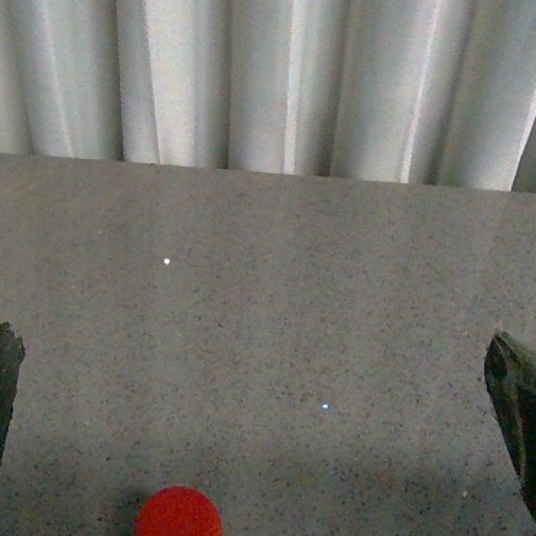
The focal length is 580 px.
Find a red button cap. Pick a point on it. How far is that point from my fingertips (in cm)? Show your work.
Where the fingertips would meet: pixel (245, 346), depth ≈ 10.2 cm
Red button cap: pixel (178, 525), depth ≈ 25.0 cm
Ahead = object depth − fingertip depth = 25.0 − 10.2 = 14.8 cm
Right of the fingertips ≈ -1.6 cm
Down from the fingertips ≈ 10.9 cm
Distance = √(ahead² + right² + down²) = √(14.8² + (-1.6)² + 10.9²) = 18.5 cm
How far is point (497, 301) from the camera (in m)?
0.489
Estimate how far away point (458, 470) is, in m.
0.346
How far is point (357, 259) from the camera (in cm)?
54.4
